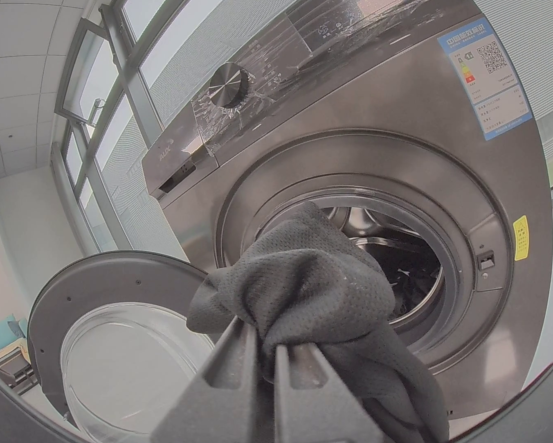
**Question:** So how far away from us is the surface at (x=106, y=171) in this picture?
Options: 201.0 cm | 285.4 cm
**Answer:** 201.0 cm

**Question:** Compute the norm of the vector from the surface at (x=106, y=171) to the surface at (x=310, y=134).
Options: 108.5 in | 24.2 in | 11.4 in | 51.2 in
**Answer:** 108.5 in

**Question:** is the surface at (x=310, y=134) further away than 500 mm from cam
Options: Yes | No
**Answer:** No

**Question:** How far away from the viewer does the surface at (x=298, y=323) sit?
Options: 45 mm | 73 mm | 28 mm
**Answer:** 73 mm

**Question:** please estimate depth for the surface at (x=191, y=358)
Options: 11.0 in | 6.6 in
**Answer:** 11.0 in

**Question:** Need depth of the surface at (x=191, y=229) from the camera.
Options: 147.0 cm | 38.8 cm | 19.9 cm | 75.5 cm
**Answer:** 38.8 cm

